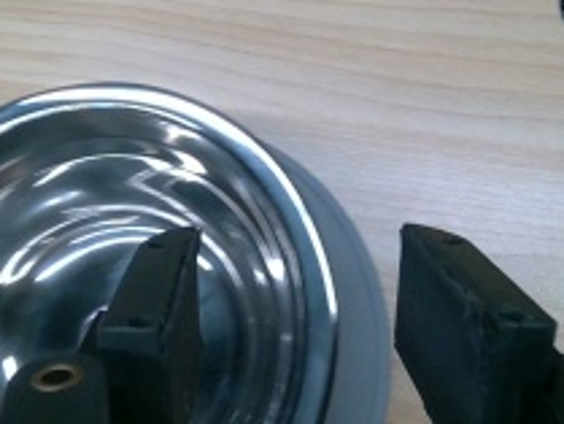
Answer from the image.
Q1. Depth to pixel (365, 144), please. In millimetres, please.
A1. around 201 millimetres

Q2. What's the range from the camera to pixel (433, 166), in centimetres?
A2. around 19.5 centimetres

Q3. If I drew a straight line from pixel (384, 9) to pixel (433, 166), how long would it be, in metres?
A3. around 0.064 metres

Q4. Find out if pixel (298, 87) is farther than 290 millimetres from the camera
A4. no

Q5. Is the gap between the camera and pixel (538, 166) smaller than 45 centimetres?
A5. yes

